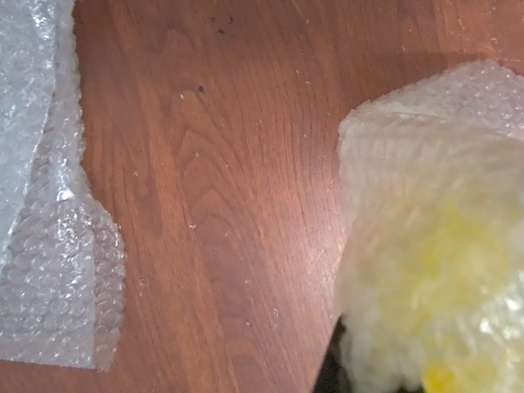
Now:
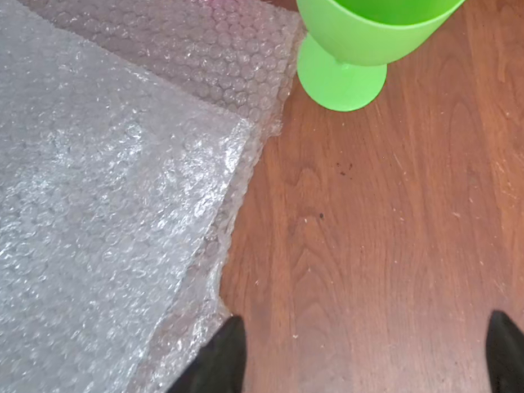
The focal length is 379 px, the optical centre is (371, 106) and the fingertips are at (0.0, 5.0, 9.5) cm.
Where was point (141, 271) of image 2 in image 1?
out of view
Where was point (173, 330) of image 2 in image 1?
[34, 233]
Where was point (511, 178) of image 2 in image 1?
[462, 12]
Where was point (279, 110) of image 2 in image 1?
out of view
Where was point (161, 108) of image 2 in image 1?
out of view
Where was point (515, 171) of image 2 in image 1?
[469, 1]
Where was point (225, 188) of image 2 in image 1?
[51, 67]
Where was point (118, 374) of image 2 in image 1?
out of view
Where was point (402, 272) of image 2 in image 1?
[315, 147]
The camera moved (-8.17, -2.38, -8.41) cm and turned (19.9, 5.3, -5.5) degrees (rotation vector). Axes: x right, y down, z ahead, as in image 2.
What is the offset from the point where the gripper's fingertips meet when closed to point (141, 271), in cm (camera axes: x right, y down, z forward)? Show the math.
Same point in image 1: out of view, so can't triangulate
Estimated depth ~ 24.9 cm
Right of the camera ~ -15.2 cm
Down from the camera ~ 10.1 cm
Offset = (right, down, depth) - fingertips = (-15.2, 10.1, 24.9) - (0.0, 5.0, 9.5) = (-15.2, 5.1, 15.4) cm
Between the fingers? no
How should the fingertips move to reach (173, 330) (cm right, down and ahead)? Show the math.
Same point in image 1: (34, 233)
Lens distortion: small
Without the rotation = (34, 233) rotated by (-19.9, -5.3, 5.5) degrees = (-138, 383)
Disparity in x = -138 - 173 = -311 px
Pixels from centre = -138 - 371 = -509 px
Depth = (focal length * move right - pixels from centre * move ahead) / disparity = (379 * (-8.17) - (-509) * (-8.41)) / (-311) = (-3096.43 - 4280.69) / (-311) = -7377.12 / (-311) = 23.7 cm
Right of the camera ~ -12.4 cm
Down from the camera ~ 13.1 cm
Offset = (right, down, depth) - fingertips = (-12.4, 13.1, 23.7) - (0.0, 5.0, 9.5) = (-12.4, 8.1, 14.2) cm
Between the fingers? no
